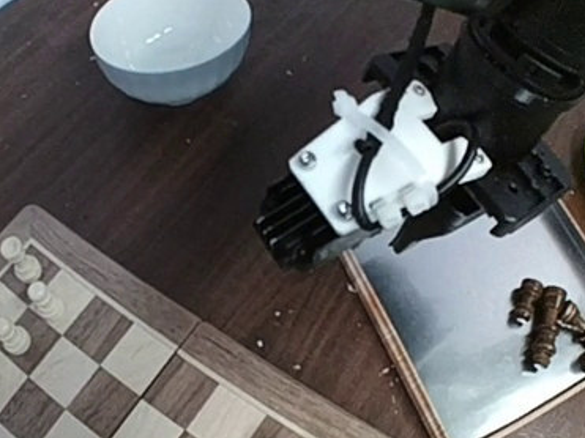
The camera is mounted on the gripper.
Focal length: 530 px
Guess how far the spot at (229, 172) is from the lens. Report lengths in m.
0.369m.

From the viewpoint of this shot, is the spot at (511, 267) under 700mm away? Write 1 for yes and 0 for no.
1

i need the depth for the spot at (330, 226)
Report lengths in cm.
19.6cm.

